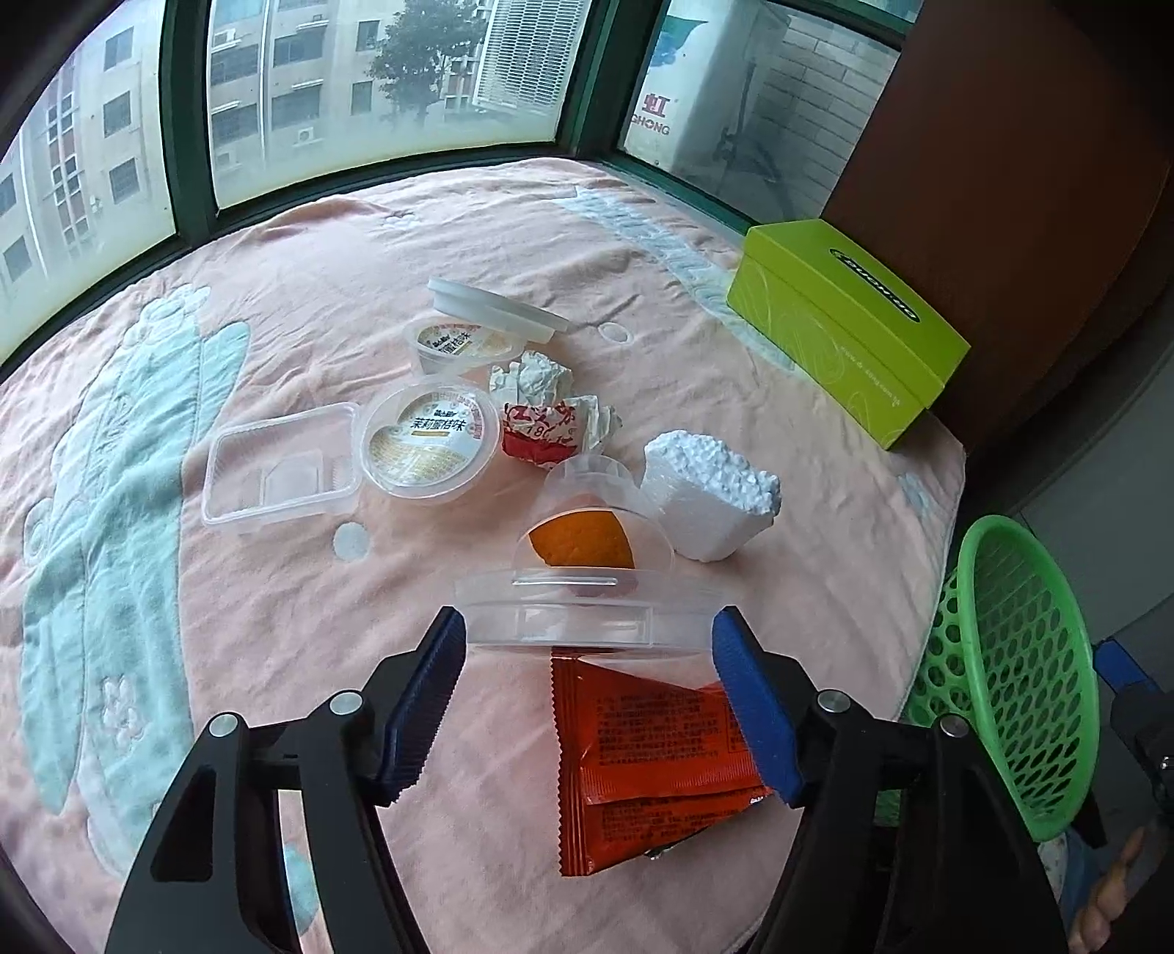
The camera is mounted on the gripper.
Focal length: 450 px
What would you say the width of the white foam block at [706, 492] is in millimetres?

46

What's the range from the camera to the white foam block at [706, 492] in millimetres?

176

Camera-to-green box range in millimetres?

296

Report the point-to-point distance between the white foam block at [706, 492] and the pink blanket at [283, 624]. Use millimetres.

193

